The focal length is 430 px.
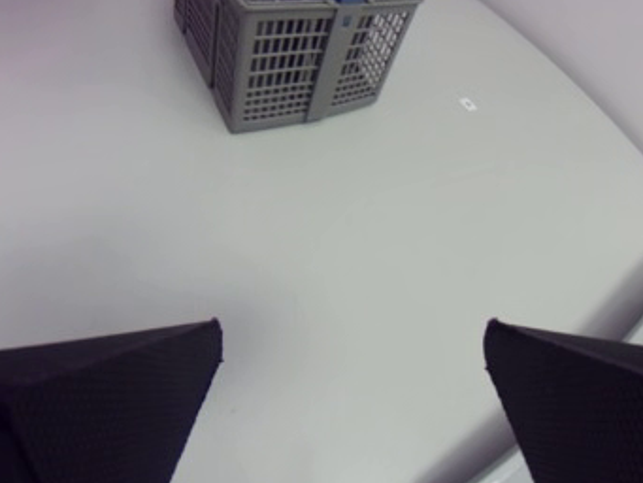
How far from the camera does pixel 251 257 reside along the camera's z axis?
0.914 feet

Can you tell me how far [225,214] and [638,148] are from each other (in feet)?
1.894

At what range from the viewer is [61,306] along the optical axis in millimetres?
231

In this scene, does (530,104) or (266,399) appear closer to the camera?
(266,399)

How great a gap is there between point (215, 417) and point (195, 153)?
192mm

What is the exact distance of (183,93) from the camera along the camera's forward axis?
0.346 meters

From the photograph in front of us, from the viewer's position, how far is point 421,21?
1.666ft

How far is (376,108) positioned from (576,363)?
353 mm

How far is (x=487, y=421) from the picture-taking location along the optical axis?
0.811 feet

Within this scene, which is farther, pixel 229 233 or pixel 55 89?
pixel 55 89

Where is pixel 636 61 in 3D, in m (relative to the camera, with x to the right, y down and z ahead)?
(0.439, -0.252, 0.444)

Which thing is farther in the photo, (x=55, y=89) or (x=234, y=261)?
(x=55, y=89)

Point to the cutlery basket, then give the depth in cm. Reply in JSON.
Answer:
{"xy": [291, 17], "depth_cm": 24.7}

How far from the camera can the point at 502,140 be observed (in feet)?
1.322

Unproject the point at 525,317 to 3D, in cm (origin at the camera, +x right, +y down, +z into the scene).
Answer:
(15.3, 5.9, 29.5)

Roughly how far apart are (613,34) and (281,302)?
0.583m

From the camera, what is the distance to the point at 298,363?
0.248 meters

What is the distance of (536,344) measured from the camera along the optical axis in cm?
7.6
